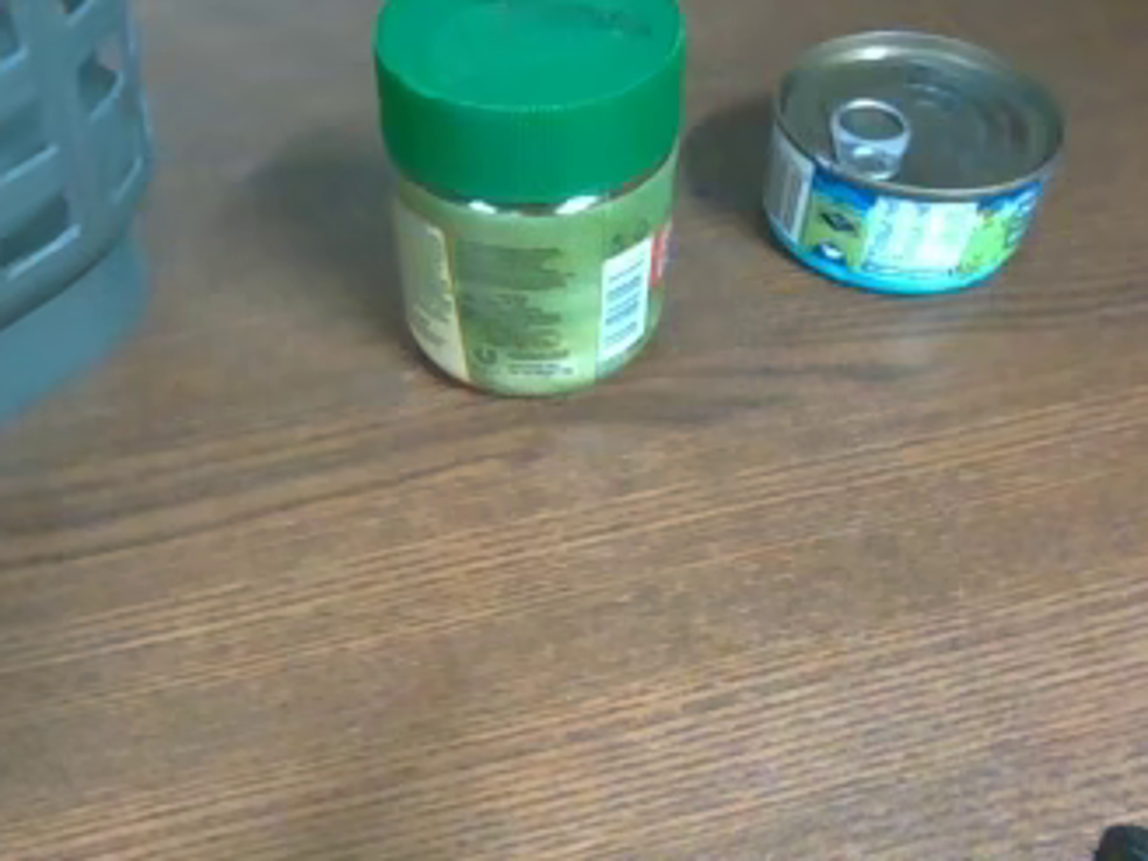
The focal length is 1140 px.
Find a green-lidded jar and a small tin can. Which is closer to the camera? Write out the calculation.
Green-lidded jar: pixel (530, 33), depth ≈ 23.8 cm
Small tin can: pixel (918, 131), depth ≈ 29.9 cm
Comparison: 23.8 < 29.9
Closer: green-lidded jar
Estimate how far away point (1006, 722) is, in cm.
22.6
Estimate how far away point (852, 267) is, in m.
0.301
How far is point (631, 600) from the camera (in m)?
0.247
